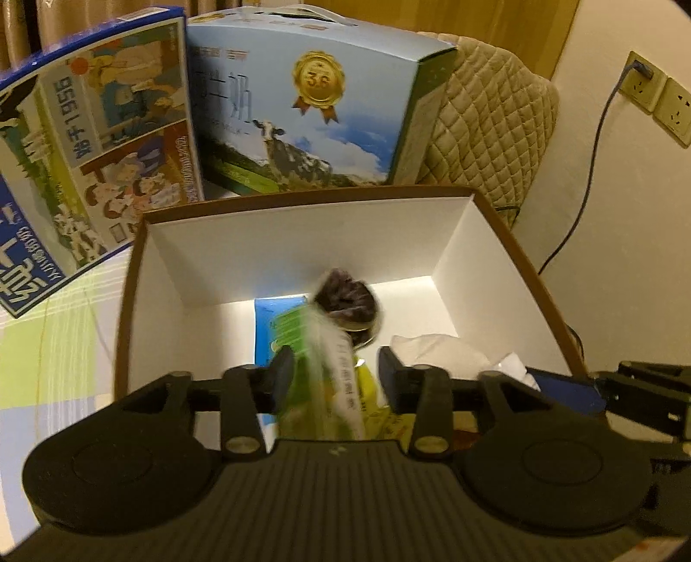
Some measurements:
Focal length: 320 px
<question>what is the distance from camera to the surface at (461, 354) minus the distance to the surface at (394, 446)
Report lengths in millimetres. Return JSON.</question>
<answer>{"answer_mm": 160}</answer>
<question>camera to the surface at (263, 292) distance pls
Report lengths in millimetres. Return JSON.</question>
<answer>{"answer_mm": 276}</answer>
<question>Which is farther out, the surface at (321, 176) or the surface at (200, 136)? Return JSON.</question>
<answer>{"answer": "surface at (200, 136)"}</answer>
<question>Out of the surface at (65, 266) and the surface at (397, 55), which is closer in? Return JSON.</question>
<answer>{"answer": "surface at (397, 55)"}</answer>
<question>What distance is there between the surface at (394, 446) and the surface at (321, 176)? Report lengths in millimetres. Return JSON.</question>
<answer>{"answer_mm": 254}</answer>
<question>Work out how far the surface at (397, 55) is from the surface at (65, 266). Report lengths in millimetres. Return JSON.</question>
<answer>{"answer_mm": 357}</answer>
